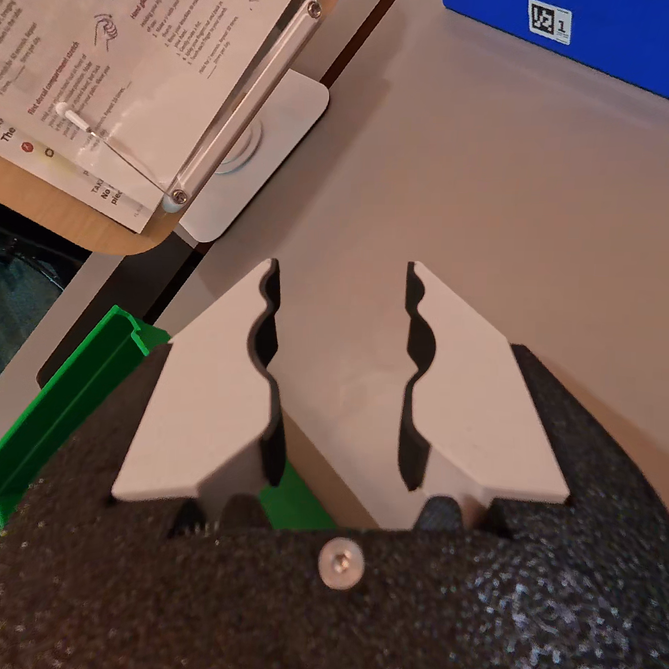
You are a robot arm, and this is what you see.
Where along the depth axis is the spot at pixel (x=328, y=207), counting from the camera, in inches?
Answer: 14.5 in
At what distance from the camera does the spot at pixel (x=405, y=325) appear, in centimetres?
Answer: 31.0 cm
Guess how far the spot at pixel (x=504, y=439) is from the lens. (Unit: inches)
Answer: 2.8 in
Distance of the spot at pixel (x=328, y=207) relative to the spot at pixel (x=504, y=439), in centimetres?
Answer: 33.3 cm
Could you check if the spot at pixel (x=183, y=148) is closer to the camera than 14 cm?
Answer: Nope
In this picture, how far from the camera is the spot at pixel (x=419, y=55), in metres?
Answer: 0.363 m
